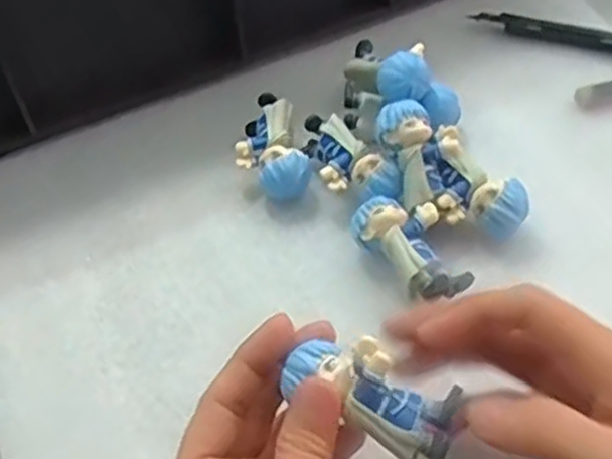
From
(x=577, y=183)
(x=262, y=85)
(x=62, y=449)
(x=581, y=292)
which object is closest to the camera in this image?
(x=62, y=449)

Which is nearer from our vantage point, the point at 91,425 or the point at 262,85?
the point at 91,425

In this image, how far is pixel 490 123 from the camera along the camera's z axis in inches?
17.63

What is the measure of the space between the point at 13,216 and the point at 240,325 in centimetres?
15.0

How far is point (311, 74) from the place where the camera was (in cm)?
47.7

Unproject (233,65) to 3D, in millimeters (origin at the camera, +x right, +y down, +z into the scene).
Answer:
(-46, -102, 485)

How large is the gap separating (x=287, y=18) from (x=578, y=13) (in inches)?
7.60

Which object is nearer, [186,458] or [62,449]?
[186,458]

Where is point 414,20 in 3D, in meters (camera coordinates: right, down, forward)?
(0.069, -0.133, 0.499)

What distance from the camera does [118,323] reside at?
372 millimetres

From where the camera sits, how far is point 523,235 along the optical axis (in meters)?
0.396

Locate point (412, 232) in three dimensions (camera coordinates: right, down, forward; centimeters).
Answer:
(4.9, 0.1, 36.3)

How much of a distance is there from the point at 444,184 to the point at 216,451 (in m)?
0.182

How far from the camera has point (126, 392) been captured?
0.347 m

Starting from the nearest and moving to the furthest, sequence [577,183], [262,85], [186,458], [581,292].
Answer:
[186,458] < [581,292] < [577,183] < [262,85]

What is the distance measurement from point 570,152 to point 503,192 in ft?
0.241

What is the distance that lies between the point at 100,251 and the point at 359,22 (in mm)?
225

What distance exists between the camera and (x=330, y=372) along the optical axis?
0.908ft

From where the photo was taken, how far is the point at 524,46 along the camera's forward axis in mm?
480

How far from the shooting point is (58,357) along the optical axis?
360 mm

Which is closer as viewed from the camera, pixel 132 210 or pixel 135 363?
pixel 135 363

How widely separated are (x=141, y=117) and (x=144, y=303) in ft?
0.463

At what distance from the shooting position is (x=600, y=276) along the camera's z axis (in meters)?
0.379
